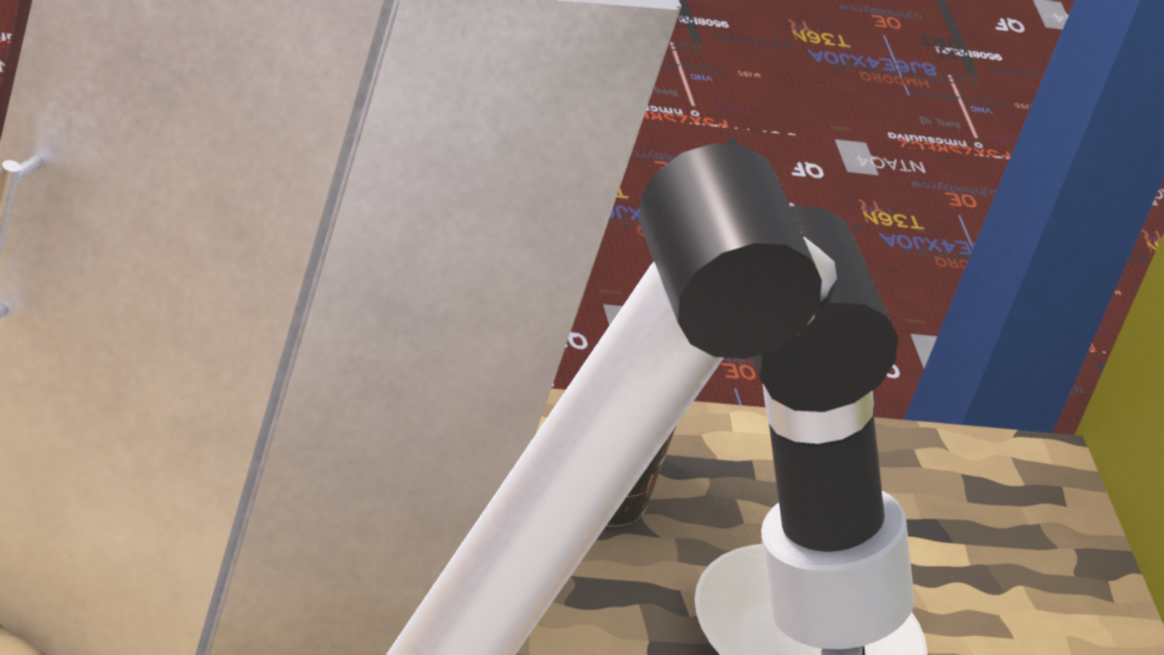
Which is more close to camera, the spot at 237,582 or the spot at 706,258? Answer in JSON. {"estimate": "spot at 706,258"}
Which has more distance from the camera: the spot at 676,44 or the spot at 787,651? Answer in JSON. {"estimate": "spot at 676,44"}
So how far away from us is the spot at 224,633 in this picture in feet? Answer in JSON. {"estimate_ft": 8.6}
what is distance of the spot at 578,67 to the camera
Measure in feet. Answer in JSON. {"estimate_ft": 7.8}
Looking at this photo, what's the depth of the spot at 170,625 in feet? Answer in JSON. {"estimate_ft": 8.6}
